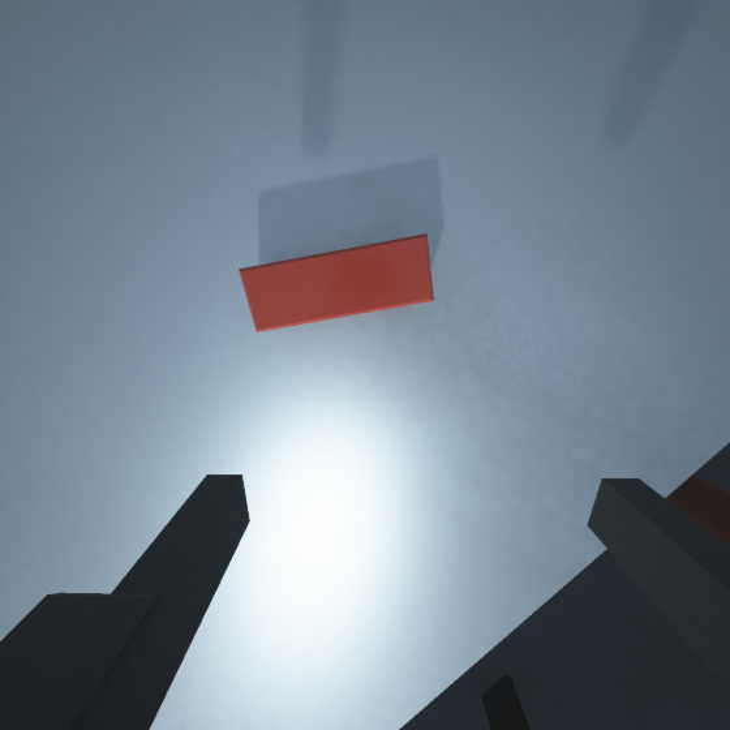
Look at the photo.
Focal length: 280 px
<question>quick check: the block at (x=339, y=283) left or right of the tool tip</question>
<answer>left</answer>
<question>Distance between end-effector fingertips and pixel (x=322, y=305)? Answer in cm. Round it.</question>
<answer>9</answer>
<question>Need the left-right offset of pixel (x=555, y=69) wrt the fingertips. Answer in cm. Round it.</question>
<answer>7 to the right</answer>
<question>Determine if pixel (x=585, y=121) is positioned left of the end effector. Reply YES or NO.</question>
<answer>NO.</answer>
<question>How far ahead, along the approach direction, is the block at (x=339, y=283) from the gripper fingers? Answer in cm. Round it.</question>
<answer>7</answer>
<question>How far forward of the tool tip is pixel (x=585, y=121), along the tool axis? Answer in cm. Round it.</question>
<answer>10</answer>
